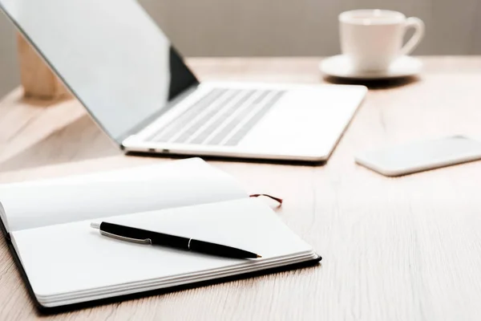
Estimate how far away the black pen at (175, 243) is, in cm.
86.3
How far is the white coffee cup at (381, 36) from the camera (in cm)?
140.4
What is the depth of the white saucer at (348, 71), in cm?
144.3
